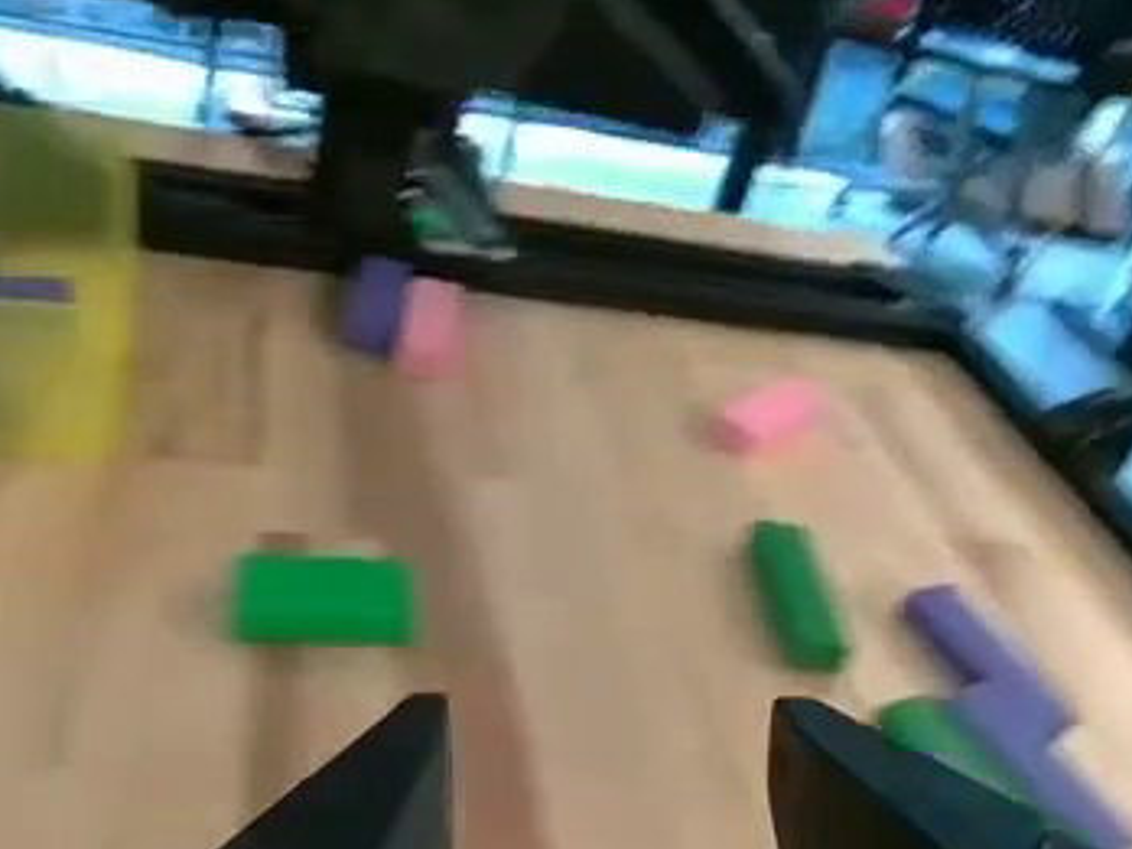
(1) The green block @ column 320, row 596, length end to end in meters?
Solution: 0.057 m
